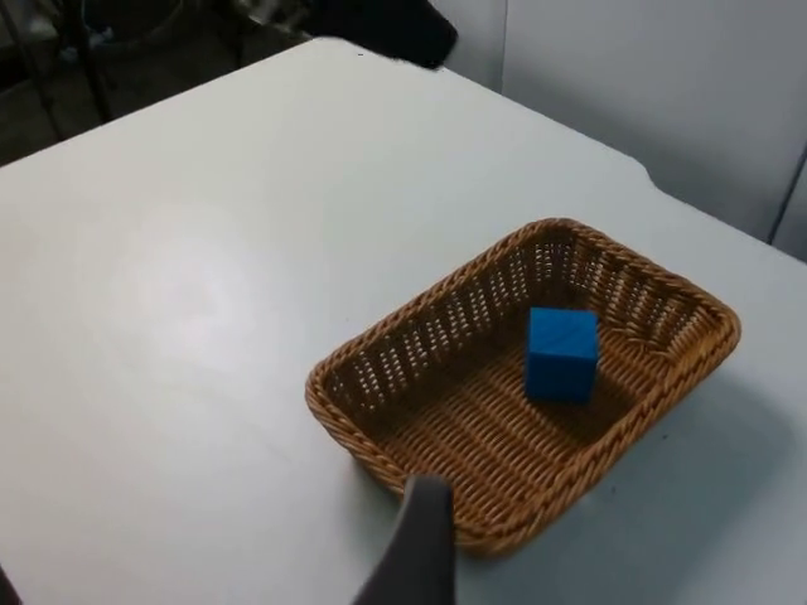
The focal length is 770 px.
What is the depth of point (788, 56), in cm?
72.6
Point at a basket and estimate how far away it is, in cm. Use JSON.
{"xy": [421, 396], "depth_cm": 61.8}
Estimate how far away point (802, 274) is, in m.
0.73
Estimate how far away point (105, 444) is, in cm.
59.7
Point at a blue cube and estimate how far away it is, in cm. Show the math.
Position in the image: (561, 337)
Edges: (558, 401), (565, 310)
Apparent span = √((565 - 558)² + (401 - 310)²) = 91 px
True span ≈ 7.2 cm
Depth = focal length · true span / apparent span = 770 · 7.2 / 91 = 60.9 cm
